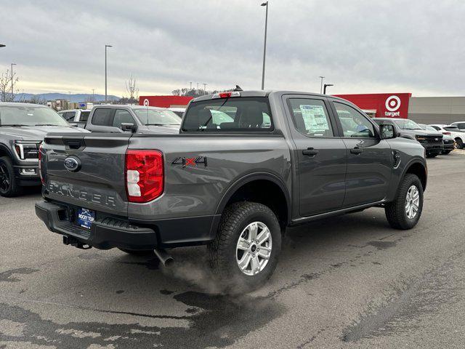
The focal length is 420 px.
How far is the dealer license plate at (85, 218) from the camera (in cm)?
350.8
